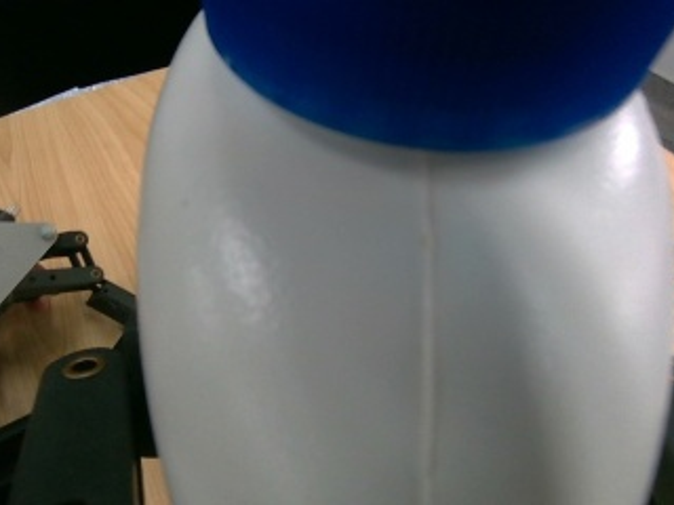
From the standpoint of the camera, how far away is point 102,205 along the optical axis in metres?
0.338

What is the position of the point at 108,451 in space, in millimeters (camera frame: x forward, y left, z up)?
(58, 30, -26)

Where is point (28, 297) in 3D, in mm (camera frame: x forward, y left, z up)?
(240, 171, -25)

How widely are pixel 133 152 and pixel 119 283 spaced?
0.129 m

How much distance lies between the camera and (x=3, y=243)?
17.5 cm

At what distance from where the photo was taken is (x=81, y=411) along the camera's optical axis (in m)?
0.064

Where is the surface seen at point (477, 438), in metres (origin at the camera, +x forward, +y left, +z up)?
(0.055, -0.016, -0.022)

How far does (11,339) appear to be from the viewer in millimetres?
272

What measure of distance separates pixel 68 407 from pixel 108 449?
12mm

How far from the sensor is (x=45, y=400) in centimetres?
6.6

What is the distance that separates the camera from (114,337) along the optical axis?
27.8 centimetres

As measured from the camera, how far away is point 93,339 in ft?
0.904

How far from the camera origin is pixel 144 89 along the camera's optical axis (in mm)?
420

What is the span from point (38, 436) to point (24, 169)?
0.376 metres

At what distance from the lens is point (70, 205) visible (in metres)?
0.336

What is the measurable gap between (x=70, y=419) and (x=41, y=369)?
0.816 feet
